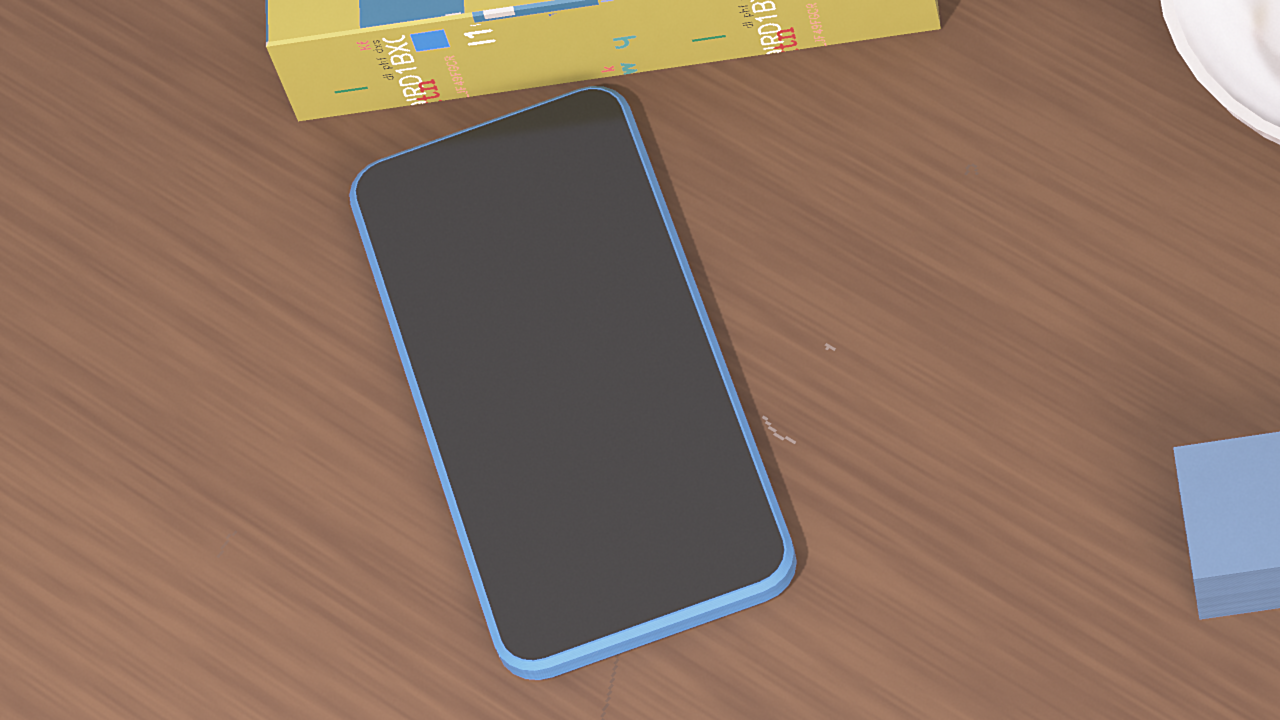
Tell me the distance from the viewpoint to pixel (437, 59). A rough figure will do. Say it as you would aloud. one hundred fifteen centimetres
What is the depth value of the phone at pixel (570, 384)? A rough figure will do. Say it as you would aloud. one hundred ten centimetres
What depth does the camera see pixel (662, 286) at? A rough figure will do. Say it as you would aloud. one hundred eleven centimetres
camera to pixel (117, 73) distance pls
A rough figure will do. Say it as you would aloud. one hundred nineteen centimetres
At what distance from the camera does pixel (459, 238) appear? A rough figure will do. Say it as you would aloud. one hundred thirteen centimetres
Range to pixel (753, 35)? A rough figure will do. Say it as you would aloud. one hundred fourteen centimetres
